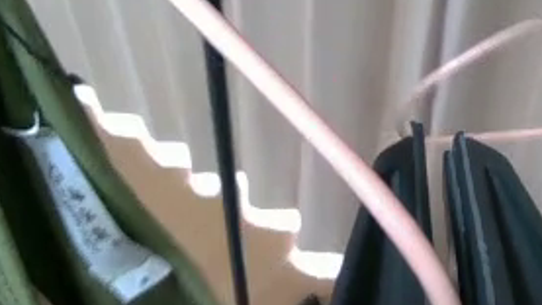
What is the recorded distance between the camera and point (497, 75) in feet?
2.374

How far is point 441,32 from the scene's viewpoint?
740mm

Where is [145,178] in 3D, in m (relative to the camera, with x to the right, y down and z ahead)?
(-0.266, 0.062, 1.502)

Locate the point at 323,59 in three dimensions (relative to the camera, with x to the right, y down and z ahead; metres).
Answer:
(0.077, -0.127, 0.892)

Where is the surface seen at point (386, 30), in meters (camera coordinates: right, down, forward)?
(0.147, -0.152, 0.795)

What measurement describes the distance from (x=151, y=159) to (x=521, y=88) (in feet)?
3.015

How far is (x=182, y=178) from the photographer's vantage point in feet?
4.866

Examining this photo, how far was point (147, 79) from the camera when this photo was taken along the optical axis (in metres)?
1.213

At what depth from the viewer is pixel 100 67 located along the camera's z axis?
4.252 ft

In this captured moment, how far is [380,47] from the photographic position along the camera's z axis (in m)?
0.814

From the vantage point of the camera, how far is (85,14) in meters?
1.206

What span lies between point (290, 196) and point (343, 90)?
351 mm

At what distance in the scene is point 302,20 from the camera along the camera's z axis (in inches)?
34.24

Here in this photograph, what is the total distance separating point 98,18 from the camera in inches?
46.52

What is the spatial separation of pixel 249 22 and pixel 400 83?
235 millimetres
